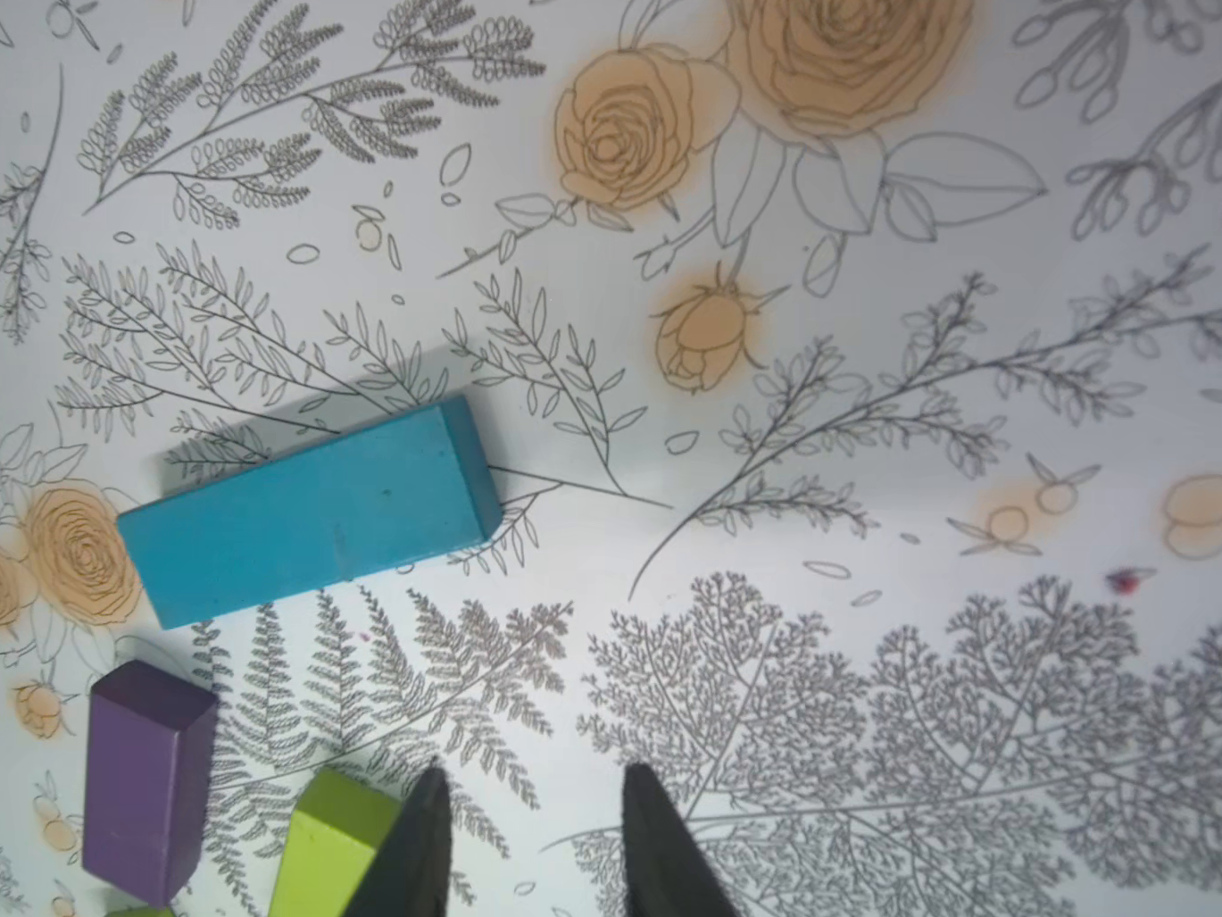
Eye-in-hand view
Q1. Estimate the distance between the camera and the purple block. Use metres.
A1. ~0.158 m

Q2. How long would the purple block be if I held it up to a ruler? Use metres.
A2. ~0.065 m

